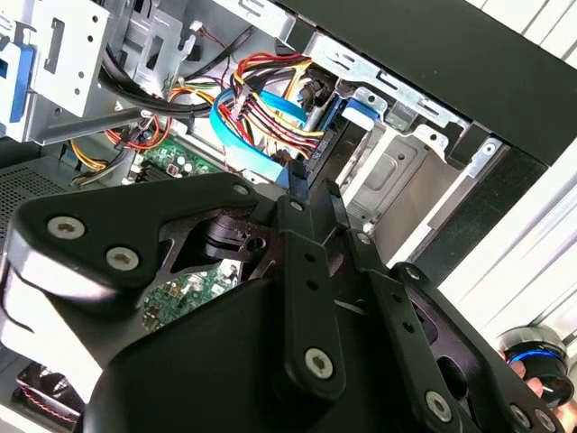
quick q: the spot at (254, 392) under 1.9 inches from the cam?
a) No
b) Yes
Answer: a
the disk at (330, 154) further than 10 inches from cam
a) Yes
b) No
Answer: b
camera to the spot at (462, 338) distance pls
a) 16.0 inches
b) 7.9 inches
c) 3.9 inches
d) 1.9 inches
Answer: c
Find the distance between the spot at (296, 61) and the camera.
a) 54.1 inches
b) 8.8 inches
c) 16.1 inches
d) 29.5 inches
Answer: b
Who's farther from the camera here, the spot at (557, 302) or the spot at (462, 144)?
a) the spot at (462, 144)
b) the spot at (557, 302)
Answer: b
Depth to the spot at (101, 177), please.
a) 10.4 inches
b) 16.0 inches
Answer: b
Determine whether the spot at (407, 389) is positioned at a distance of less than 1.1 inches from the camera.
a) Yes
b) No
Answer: b
